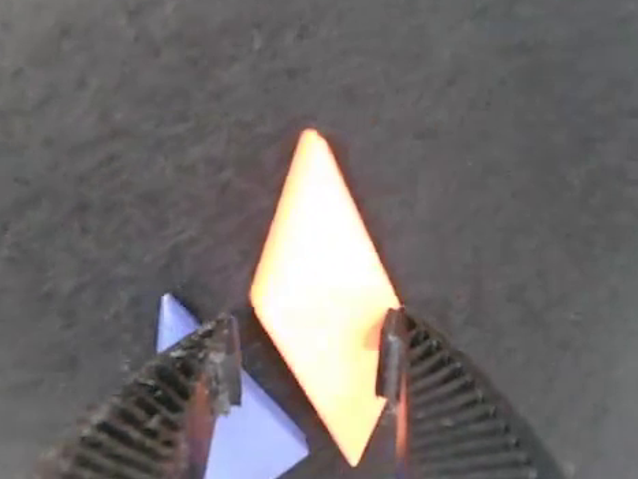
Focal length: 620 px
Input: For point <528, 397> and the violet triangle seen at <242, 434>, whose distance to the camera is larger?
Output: Point <528, 397>
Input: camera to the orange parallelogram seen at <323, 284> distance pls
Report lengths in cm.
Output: 12.1 centimeters
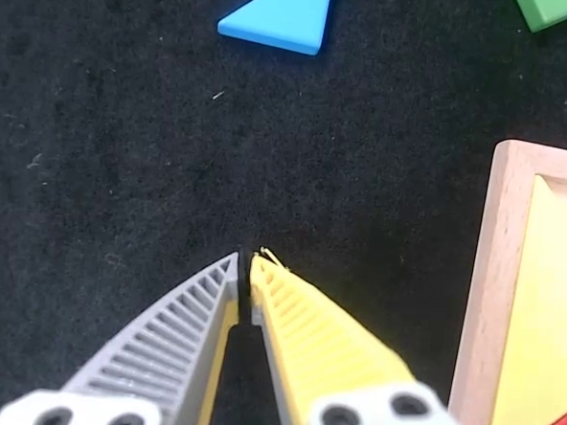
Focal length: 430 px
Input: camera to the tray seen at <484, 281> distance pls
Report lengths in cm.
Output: 14.1 centimeters
